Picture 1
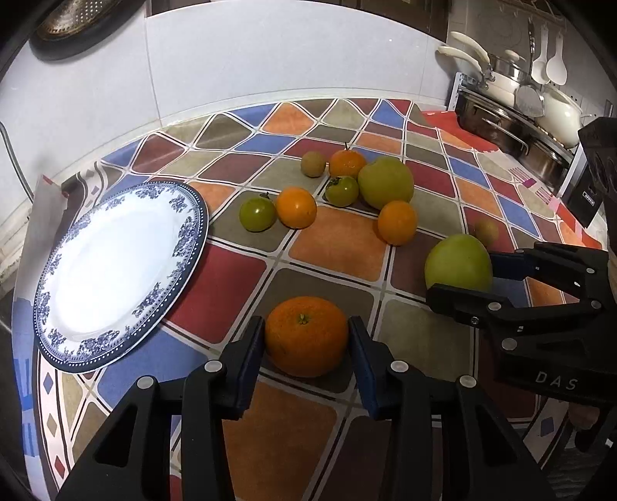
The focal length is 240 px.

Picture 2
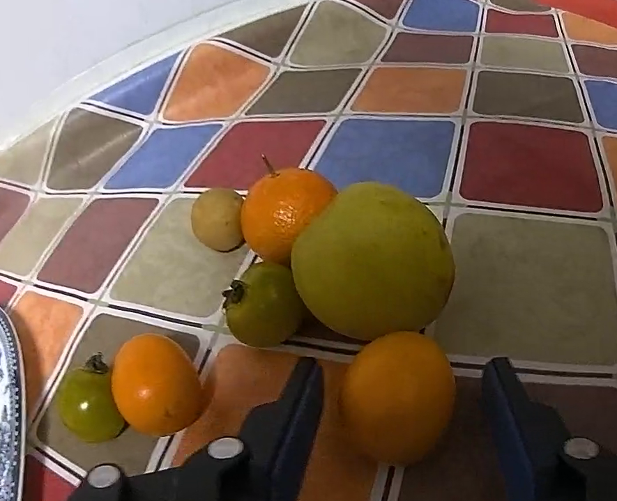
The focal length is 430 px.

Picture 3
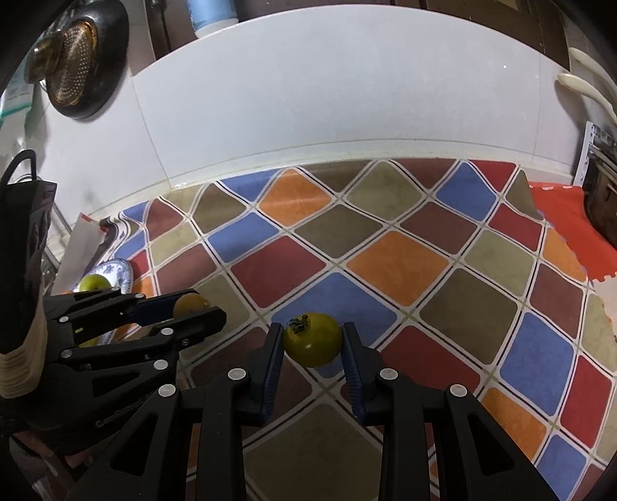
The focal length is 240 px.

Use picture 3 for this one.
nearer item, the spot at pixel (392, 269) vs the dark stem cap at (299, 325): The dark stem cap at (299, 325)
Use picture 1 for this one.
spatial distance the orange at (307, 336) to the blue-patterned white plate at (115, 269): 0.18 m
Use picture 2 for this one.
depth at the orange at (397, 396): 0.10 m
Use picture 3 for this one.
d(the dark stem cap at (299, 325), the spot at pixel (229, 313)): 0.10 m
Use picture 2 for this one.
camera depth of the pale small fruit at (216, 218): 0.18 m
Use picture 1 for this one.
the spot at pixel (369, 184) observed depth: 0.18 m
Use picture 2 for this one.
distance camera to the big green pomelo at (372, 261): 0.12 m
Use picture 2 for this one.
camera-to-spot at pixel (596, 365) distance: 0.11 m
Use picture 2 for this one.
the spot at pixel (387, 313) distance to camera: 0.12 m
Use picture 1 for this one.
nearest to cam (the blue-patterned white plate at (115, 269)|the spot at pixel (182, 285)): The spot at pixel (182, 285)
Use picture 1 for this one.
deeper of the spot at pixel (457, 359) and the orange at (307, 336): The spot at pixel (457, 359)
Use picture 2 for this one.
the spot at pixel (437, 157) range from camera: 0.21 m
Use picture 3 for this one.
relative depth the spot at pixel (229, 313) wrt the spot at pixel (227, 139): -0.08 m
